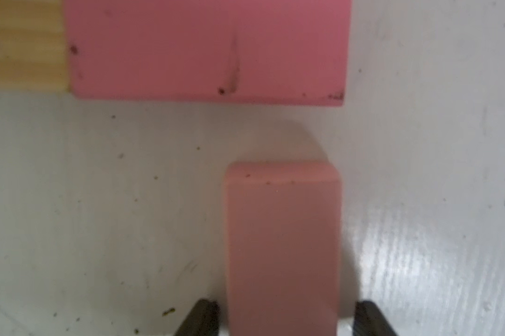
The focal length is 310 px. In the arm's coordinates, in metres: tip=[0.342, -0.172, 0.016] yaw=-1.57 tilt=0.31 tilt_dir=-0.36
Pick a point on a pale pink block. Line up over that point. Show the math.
Pale pink block: at (280, 197)
Spot straight below the gripper: (287, 316)
Gap right in the image ≈ -0.003 m
Gap up in the image ≈ 0.040 m
Image right, in the arm's axes = (cos(yaw), sin(yaw)) = (cos(-1.57), sin(-1.57)) = (0.001, -1.000)
Image up, in the arm's axes = (-sin(yaw), cos(yaw)) = (1.000, 0.001)
Move = gap right × image right + gap up × image up = -0.003 × (0.001, -1.000) + 0.040 × (1.000, 0.001) = (0.040, 0.003) m
New position = tip + move = (0.342, -0.172) + (0.040, 0.003) = (0.382, -0.169) m
Length of the move = √(0.040² + 0.003²) = 0.040 m
Lined up before the move (within 0.02 m)? 0.040 ≥ 0.02, so no
